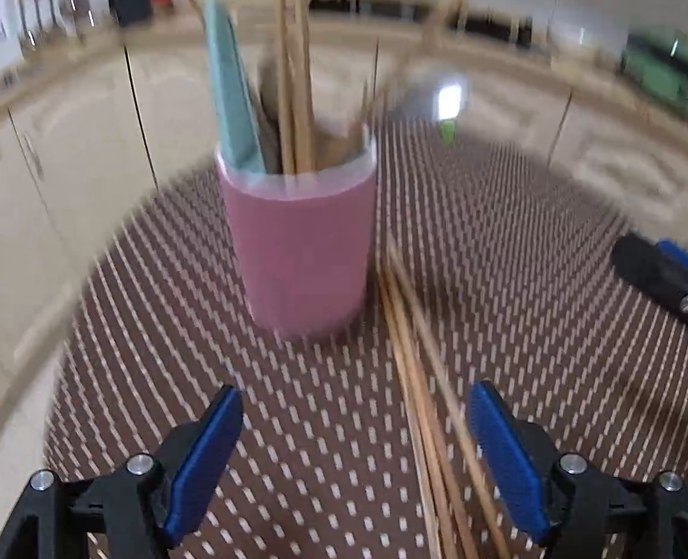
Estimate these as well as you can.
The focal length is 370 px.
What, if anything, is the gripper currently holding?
The gripper does not appear to be holding anything.
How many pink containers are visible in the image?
There is one pink container visible.
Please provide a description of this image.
A gripper with blue pads is positioned over a brown, light-flecked table bearing thin wooden sticks and a cup of utensils, with pale cabinets in the background.
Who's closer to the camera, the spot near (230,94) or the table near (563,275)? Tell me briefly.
Closer: the spot near (230,94)
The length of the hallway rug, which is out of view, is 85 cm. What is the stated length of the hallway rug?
85 cm.
